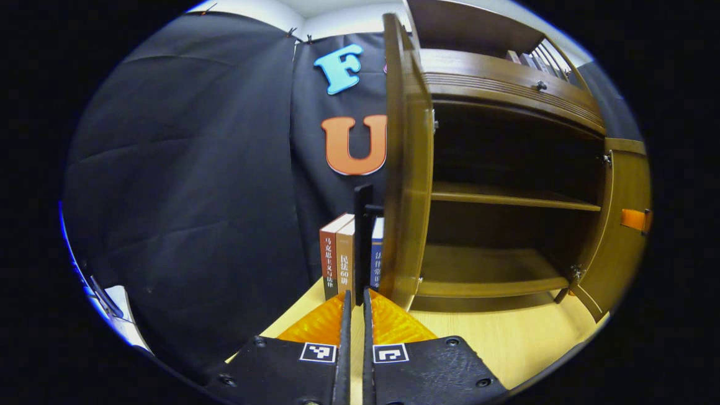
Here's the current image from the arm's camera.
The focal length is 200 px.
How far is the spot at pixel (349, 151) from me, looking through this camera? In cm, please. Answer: 84.5
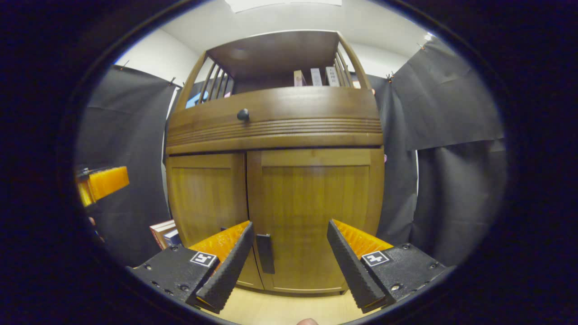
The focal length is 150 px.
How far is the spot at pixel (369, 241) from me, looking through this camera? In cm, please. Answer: 8.8
